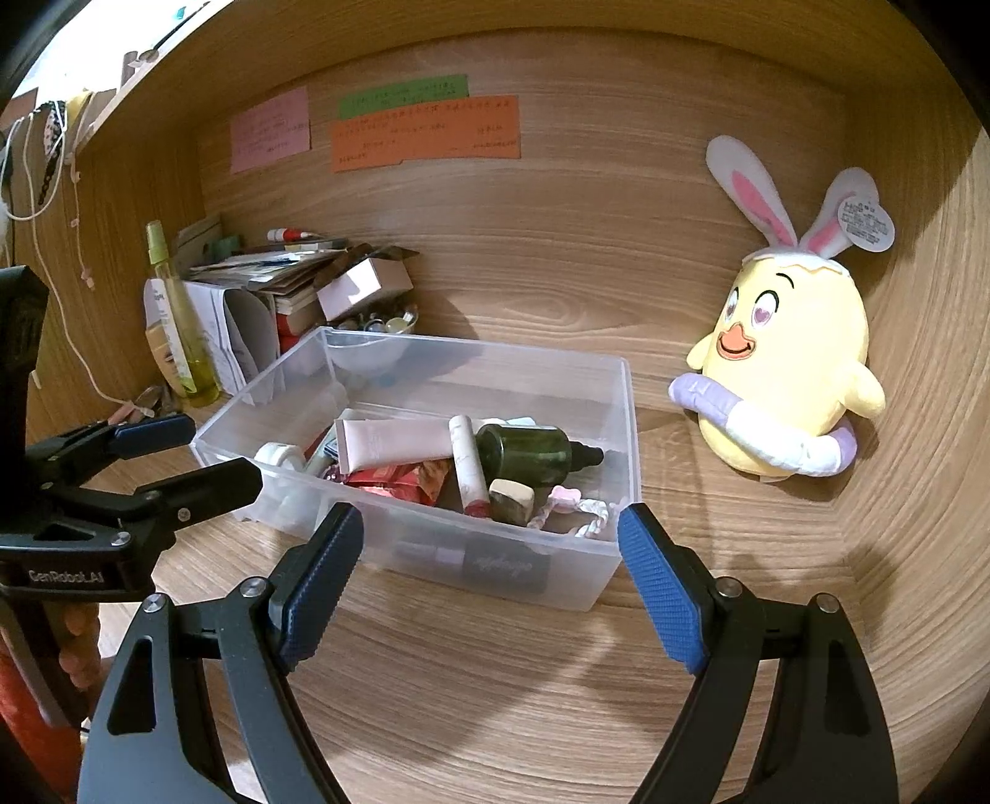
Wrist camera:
I need the width of the dark green bottle. In millimeters, please. No need to be exact. 37 millimetres.
What is the distance between the camera and the white tube at column 472, row 487 (millimeters)? No need to be exact. 210 millimetres.
Tell me the distance between the yellow plush chick at column 781, row 361 and the white tube at column 472, row 487. In millimeters, please. No need to be exact. 212 millimetres.
